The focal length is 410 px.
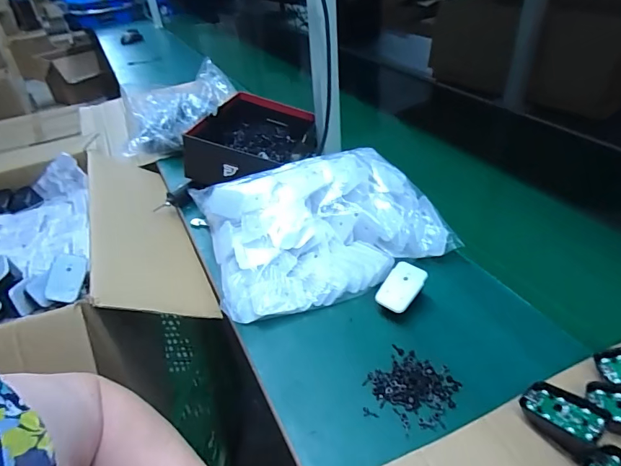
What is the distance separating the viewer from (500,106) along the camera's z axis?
41.93 inches

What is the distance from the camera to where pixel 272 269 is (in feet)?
1.82

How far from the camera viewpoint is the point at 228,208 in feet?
2.08

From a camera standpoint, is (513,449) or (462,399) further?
(462,399)

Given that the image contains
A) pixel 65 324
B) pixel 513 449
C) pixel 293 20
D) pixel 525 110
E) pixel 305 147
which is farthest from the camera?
pixel 293 20

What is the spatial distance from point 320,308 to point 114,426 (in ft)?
0.92

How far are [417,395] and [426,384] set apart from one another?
0.058ft

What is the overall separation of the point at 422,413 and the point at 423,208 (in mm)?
309

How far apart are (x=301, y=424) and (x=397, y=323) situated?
174 mm

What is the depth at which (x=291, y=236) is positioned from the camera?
57.4 centimetres

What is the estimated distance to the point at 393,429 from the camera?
41.3cm

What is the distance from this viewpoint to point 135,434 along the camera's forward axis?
34.5 cm

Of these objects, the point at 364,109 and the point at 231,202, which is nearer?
the point at 231,202

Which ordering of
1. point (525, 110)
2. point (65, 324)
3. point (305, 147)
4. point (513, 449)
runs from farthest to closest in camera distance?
1. point (525, 110)
2. point (305, 147)
3. point (65, 324)
4. point (513, 449)

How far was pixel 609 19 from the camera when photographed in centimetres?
87.1

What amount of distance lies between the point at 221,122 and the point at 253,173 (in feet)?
0.95

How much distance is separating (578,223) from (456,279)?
1.108 ft

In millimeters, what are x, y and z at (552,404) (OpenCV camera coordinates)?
(238, 168, 395)

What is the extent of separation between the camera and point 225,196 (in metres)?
0.64

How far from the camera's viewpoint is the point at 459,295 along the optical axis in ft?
1.81

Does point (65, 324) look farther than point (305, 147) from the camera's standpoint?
No

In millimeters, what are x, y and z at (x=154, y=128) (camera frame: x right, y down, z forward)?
(-351, -235, 924)

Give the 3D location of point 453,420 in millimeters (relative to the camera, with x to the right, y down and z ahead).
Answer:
(147, 192, 415)
